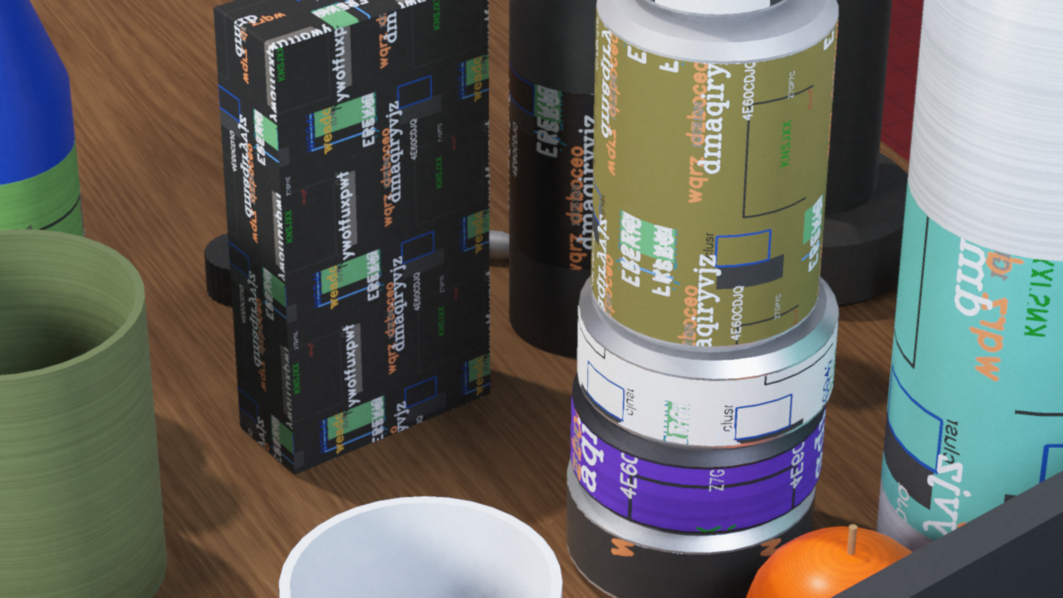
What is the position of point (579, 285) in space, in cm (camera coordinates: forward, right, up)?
(104.6, 1.8, 0.5)

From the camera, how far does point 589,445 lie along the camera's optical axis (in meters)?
0.914

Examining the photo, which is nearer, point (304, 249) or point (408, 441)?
point (304, 249)

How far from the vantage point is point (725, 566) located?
0.917 metres

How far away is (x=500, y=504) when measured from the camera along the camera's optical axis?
985 millimetres

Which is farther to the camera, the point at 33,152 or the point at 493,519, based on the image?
the point at 33,152

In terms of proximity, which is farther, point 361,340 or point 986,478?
point 361,340

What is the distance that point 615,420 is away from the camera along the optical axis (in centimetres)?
89.8

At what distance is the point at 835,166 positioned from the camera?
3.531 ft

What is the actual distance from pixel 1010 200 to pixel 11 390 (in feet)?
1.021

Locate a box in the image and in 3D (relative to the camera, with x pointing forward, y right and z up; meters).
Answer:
(355, 216), at (0.960, -0.061, 0.029)

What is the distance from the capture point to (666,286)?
0.864 meters

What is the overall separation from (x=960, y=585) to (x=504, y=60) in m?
0.554

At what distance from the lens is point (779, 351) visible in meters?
0.880

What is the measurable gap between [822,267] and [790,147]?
242 millimetres

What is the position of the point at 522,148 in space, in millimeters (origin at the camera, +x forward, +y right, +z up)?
(1029, -3, 56)

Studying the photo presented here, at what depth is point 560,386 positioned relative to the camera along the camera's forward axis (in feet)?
3.438

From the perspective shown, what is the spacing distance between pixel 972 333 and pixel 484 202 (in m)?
0.213
